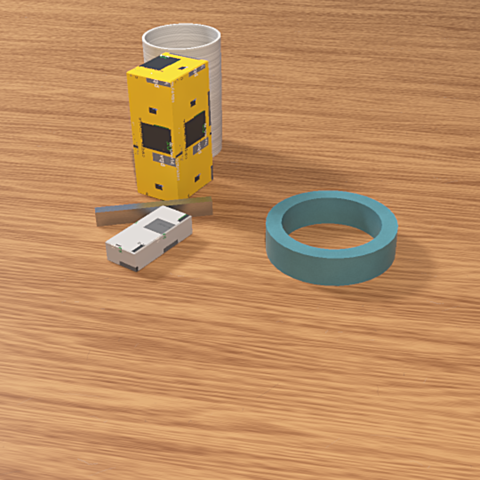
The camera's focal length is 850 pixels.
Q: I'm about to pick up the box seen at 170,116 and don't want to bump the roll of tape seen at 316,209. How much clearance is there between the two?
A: 9.1 cm
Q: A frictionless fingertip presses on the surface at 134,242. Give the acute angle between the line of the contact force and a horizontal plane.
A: 90 degrees
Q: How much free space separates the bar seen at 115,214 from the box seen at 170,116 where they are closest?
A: 1.2 cm
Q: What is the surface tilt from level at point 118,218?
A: 90 degrees
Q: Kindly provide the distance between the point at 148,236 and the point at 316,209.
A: 13.7 cm
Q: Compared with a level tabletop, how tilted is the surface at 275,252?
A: 90 degrees
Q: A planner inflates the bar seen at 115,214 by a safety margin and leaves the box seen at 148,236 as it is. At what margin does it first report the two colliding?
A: 0.6 cm
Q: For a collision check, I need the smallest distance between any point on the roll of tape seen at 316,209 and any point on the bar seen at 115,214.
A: 5.7 cm
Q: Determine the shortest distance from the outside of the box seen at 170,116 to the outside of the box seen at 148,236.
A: 3.0 cm
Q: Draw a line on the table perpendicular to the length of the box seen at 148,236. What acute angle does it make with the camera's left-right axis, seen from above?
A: 37 degrees
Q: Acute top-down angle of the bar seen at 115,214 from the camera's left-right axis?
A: 9 degrees
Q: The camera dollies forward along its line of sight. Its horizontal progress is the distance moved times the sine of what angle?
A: 58 degrees
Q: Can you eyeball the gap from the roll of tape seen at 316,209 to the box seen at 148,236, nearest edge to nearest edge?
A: 6.1 cm
